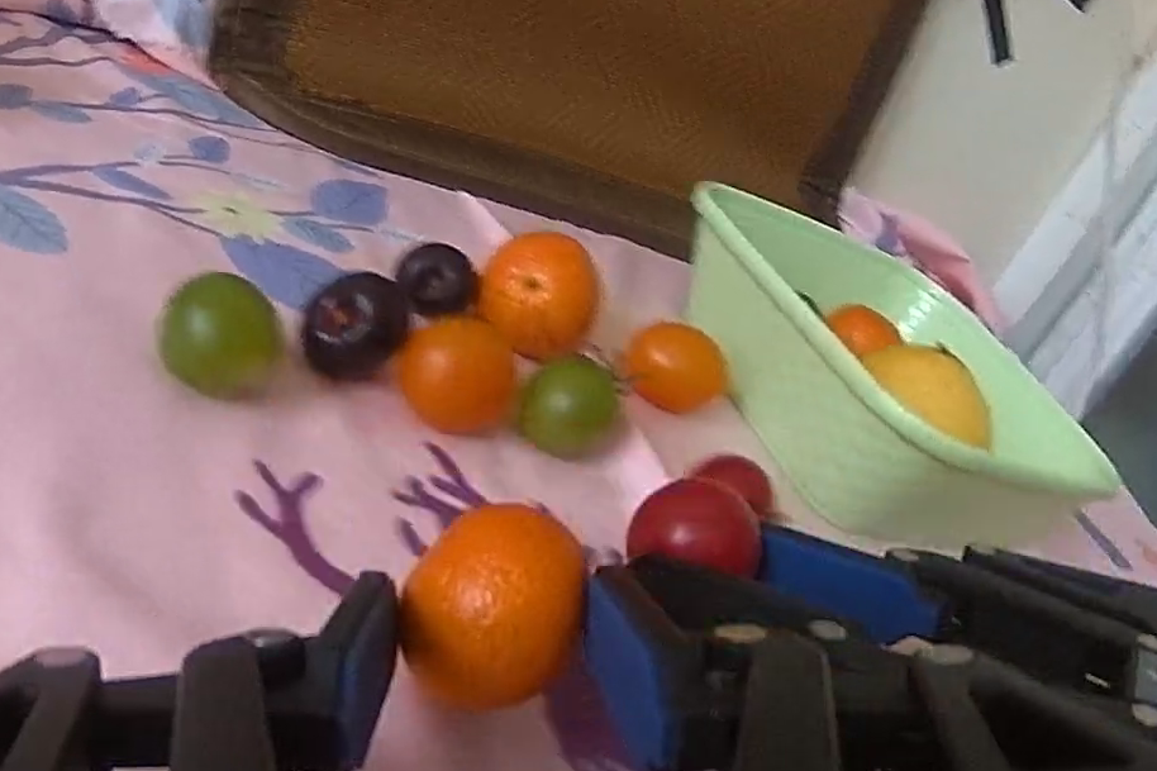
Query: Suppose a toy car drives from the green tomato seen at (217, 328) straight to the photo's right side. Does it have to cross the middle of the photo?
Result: yes
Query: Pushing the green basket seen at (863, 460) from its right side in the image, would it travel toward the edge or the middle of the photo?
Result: the middle
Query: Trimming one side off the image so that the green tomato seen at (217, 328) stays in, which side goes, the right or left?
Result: right
